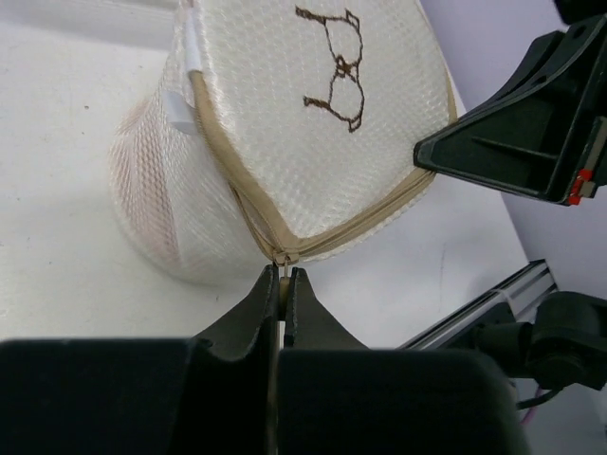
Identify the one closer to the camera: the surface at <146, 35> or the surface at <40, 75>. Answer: surface at <40, 75>
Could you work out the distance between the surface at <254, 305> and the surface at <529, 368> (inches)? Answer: 15
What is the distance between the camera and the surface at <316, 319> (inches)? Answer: 4
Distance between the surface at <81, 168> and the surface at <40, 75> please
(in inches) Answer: 3
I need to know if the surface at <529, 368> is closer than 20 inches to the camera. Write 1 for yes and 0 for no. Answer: 1
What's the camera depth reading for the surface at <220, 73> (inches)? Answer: 5
